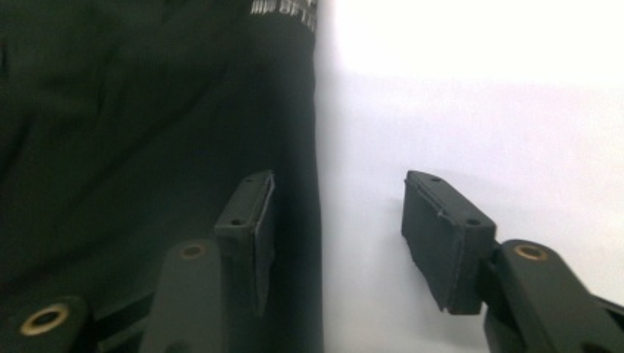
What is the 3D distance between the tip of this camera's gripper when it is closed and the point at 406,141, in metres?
0.037

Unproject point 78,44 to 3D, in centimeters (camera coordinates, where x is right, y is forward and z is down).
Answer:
(-12.9, 17.6, -7.3)

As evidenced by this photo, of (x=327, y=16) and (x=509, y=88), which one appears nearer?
(x=509, y=88)

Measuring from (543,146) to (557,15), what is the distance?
0.246 feet

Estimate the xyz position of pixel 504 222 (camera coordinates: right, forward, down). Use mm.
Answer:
(64, 105, 16)

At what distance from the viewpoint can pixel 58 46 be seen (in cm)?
17.7

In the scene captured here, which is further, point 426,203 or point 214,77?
point 214,77

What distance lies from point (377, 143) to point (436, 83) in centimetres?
4.0

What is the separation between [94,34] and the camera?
176mm

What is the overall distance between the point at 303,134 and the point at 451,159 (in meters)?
0.057

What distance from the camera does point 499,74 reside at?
135 millimetres

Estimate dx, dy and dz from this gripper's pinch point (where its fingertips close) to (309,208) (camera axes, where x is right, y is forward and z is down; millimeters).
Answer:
(-9, 1, 5)

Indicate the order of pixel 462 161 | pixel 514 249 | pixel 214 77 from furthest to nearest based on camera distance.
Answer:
1. pixel 214 77
2. pixel 462 161
3. pixel 514 249

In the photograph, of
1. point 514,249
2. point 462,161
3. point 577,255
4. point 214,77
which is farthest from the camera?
point 214,77

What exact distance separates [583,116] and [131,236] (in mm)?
179

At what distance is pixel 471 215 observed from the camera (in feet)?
0.234

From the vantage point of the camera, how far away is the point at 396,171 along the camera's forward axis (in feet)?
0.396

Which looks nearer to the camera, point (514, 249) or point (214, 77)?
point (514, 249)

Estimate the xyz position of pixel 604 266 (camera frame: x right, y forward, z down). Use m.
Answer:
(0.087, 0.095, 0.027)

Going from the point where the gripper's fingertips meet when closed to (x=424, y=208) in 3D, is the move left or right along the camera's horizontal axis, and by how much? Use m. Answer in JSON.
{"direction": "right", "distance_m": 0.020}

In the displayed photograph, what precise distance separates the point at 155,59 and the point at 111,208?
0.267 ft

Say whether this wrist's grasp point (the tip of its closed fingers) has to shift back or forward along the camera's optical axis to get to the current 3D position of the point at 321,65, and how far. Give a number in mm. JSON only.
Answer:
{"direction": "forward", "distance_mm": 39}

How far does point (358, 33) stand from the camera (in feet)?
0.528

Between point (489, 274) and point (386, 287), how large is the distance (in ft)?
0.133

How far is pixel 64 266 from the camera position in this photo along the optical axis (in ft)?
0.398

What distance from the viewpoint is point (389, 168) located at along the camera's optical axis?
121 mm

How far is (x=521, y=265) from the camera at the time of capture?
2.40 inches
